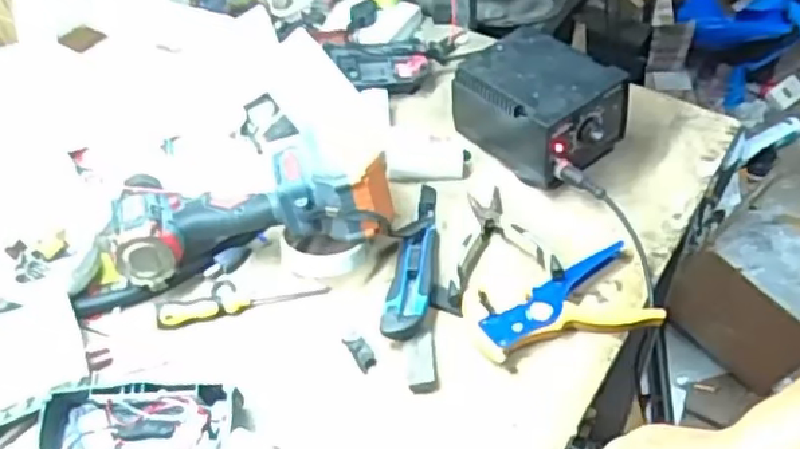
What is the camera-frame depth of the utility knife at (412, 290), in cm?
76.7
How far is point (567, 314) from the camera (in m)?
0.728
